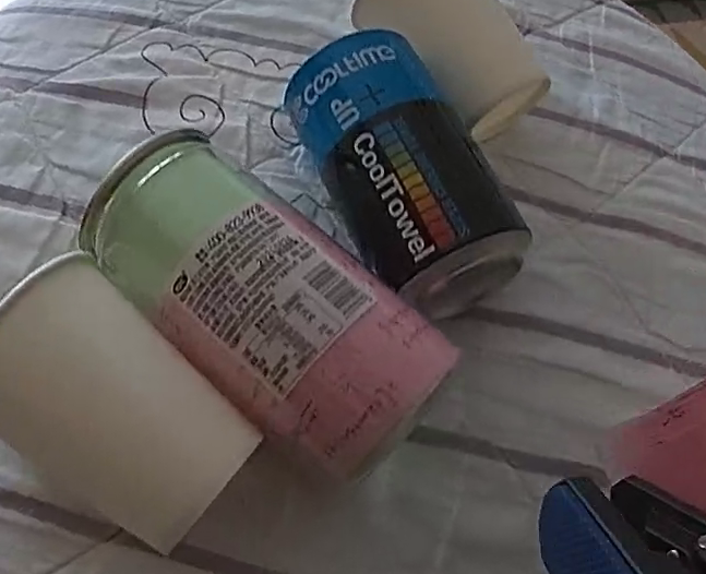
Question: camera to the green-and-pink can at 273,314 distance pls
[mm] Answer in JSON.
Answer: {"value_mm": 208}

Question: Tell me if the white paper cup at 98,402 is nearer to the camera than 80 mm. Answer in JSON.
Answer: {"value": false}

Question: Between the blue-and-black can at 403,172 and pixel 684,27, which is at greater depth? Answer in JSON.
Answer: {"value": "pixel 684,27"}

Question: Which one is deeper in the image, pixel 420,367 or pixel 467,571? Answer in JSON.
Answer: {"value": "pixel 467,571"}

